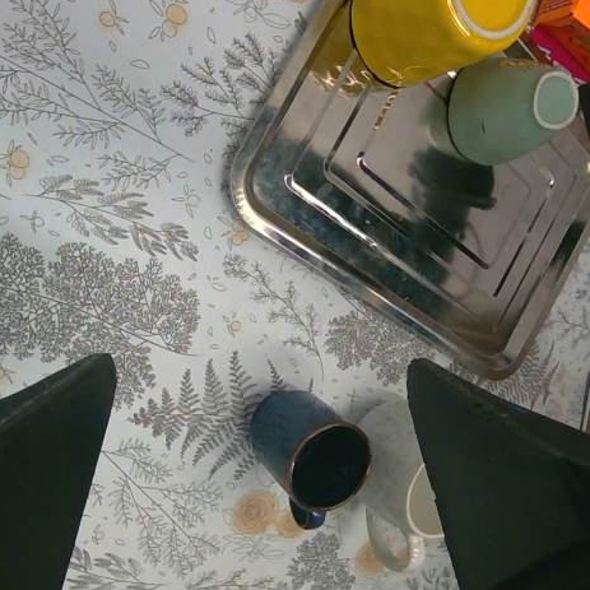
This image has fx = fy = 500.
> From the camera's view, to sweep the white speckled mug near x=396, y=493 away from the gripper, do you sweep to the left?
no
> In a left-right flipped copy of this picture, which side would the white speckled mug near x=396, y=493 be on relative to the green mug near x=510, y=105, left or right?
right
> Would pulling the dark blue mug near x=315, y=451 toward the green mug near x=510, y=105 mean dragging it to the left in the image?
no
